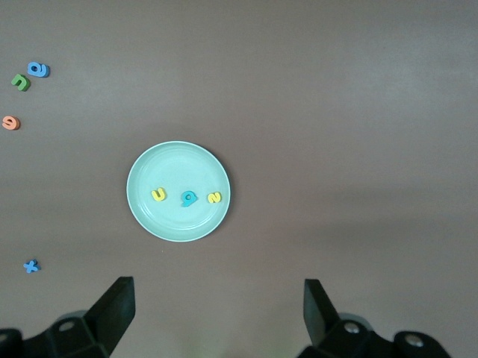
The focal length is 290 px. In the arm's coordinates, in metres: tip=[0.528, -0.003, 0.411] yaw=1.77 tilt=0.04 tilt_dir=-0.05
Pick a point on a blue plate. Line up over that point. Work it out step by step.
Blue plate: at (181, 168)
Where the gripper would land: (235, 177)
Gap right in the image ≈ -0.104 m
Gap up in the image ≈ 0.022 m
Image right, in the arm's axes = (cos(yaw), sin(yaw)) = (cos(1.77), sin(1.77)) = (-0.198, 0.980)
Image up, in the arm's axes = (-sin(yaw), cos(yaw)) = (-0.980, -0.198)
Move = gap right × image right + gap up × image up = -0.104 × (-0.198, 0.980) + 0.022 × (-0.980, -0.198) = (-0.001, -0.106) m
Goal = tip + move = (0.528, -0.003) + (-0.001, -0.106) = (0.527, -0.109) m
Length of the move = √((-0.001)² + (-0.106)²) = 0.106 m
Lined up already (within 0.02 m)? 0.106 ≥ 0.02, so no
